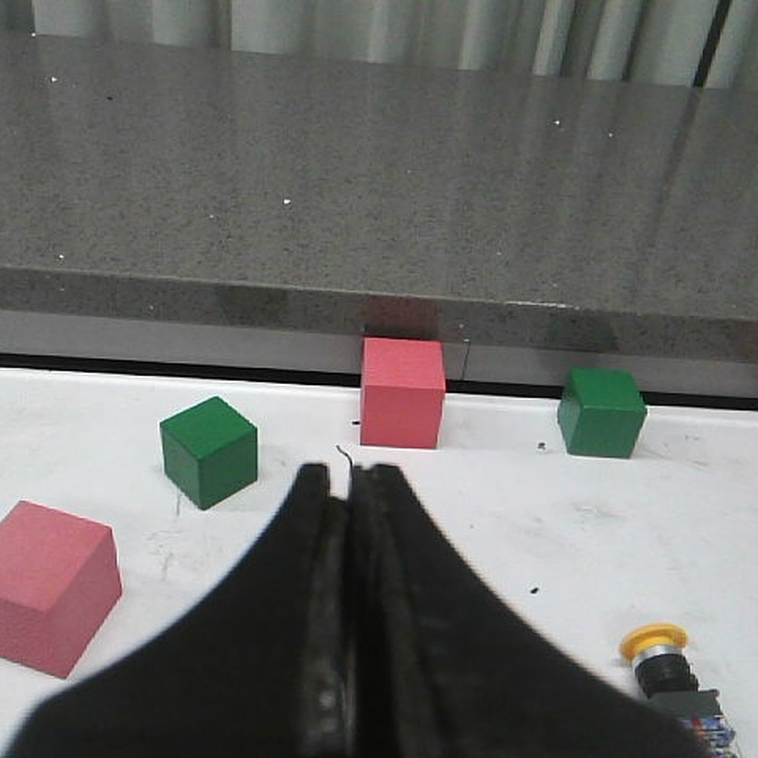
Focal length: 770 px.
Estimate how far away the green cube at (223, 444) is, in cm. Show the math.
Actual size ≈ 7.1 cm
Edges: (167, 473), (256, 428)
Size in pixels = √((256 - 167)² + (473 - 428)²) = 100 px
Depth = focal length × actual size / size in pixels = 770 × 7.1 / 100 = 54.7 cm
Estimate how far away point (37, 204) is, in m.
0.676
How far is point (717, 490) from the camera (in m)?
0.578
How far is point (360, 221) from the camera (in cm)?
69.3
